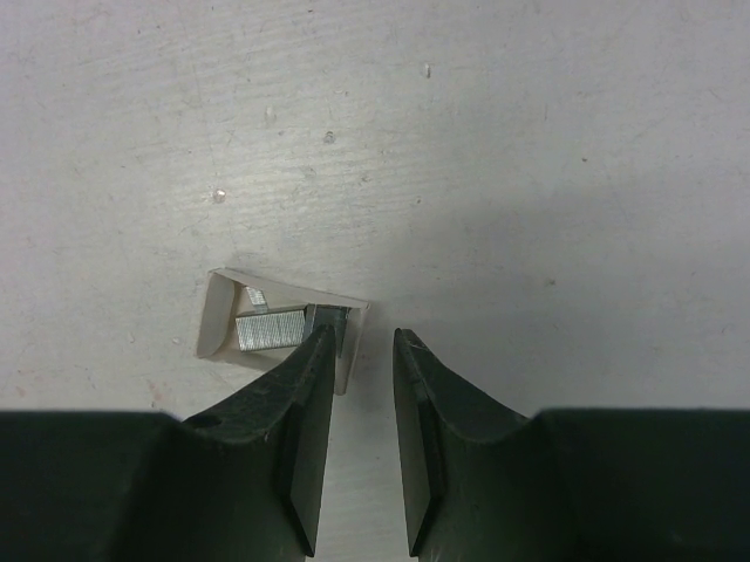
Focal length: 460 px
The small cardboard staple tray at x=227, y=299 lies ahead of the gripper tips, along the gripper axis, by 1.6 centimeters.
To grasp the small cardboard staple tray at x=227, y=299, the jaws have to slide left.
